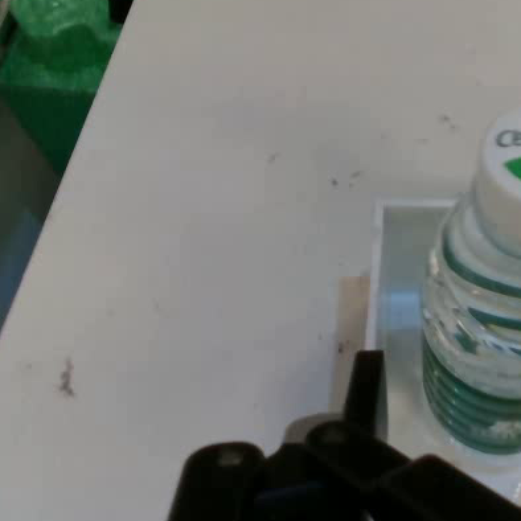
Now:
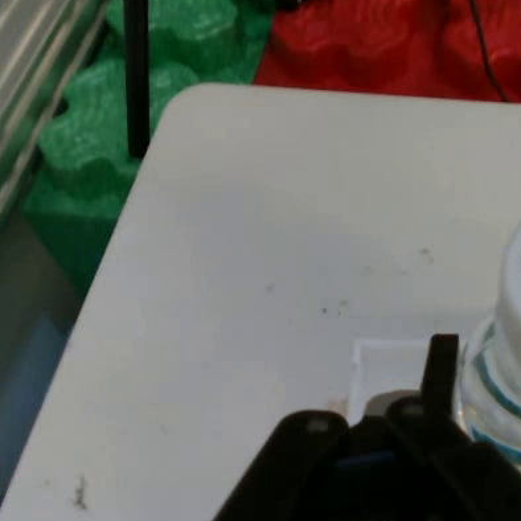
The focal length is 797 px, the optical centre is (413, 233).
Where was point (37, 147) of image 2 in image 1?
[10, 14]
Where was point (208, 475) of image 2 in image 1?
[210, 356]
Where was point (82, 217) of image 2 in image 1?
[62, 92]
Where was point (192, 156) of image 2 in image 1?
[181, 15]
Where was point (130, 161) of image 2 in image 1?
[111, 28]
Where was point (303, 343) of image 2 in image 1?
[311, 217]
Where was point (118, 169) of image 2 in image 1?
[99, 37]
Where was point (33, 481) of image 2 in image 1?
[15, 364]
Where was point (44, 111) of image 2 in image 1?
out of view
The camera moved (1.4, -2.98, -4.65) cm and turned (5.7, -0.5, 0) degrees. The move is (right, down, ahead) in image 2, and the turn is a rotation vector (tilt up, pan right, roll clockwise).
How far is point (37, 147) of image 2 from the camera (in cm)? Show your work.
Same point in image 1: (10, 14)
Lens distortion: too large to triangulate
Depth by eye ≈ 63.5 cm
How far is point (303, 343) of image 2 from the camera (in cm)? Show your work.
Same point in image 1: (311, 217)
Lens distortion: small
Corrected for the turn = (311, 217) rotated by (-5.7, 0.5, 0) degrees = (318, 296)
Disparity in y = 296 − 343 = -47 px
Pixels from centre = 296 − 233 = 63 px
Depth = (focal length × move down − pixels from centre × move ahead) ÷ disparity = (797 × (-2.98) − 63 × (-4.65)) ÷ (-47) = (-2375.06 − (-292.95)) ÷ (-47) = -2082.11 ÷ (-47) = 44.3 cm
